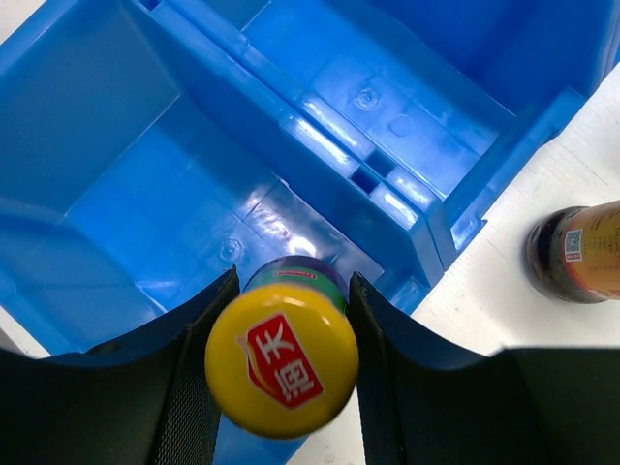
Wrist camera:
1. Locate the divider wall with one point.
(321, 126)
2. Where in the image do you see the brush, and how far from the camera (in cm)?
I can't tell, because I don't see any brush.
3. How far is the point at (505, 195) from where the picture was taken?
27.9 centimeters.
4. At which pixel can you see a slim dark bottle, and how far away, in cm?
(281, 373), 8.7 centimeters
